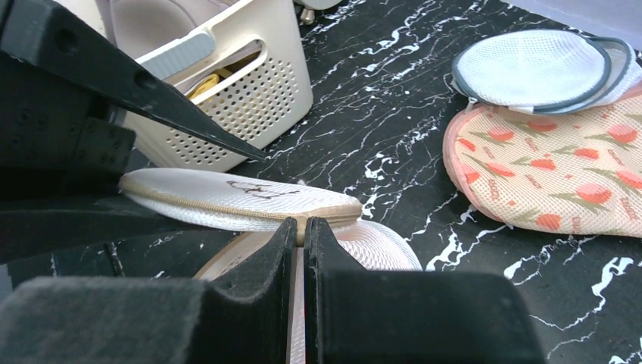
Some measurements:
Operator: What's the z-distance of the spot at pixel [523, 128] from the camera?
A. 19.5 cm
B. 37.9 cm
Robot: B. 37.9 cm
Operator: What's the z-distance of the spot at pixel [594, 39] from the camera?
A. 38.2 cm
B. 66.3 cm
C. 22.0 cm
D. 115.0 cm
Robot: A. 38.2 cm
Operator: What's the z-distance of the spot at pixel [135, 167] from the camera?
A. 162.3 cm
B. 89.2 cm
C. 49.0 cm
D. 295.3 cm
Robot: C. 49.0 cm
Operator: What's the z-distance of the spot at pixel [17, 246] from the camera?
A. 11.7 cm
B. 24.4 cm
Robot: A. 11.7 cm
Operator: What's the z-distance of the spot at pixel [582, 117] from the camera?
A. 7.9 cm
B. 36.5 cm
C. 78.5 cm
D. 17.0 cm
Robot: B. 36.5 cm
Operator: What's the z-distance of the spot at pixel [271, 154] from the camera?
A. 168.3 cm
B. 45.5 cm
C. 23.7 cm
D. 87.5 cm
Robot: B. 45.5 cm
